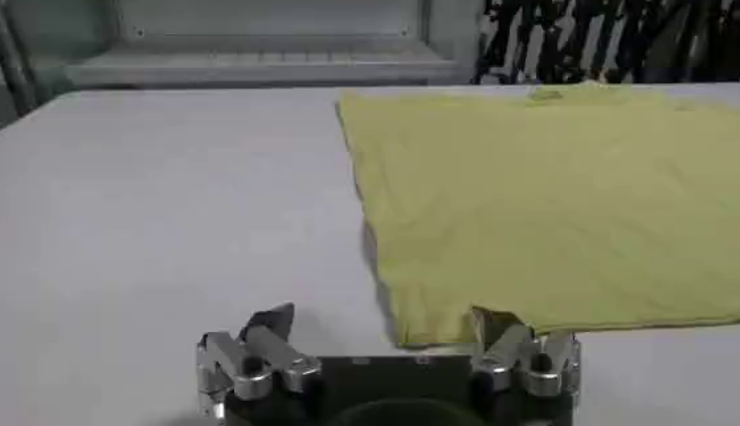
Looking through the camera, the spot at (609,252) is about twenty-nine centimetres away.
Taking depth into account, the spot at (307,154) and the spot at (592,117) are thirty-six centimetres apart.
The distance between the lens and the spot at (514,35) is one hundred twenty-two centimetres.
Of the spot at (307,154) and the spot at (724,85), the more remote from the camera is the spot at (724,85).
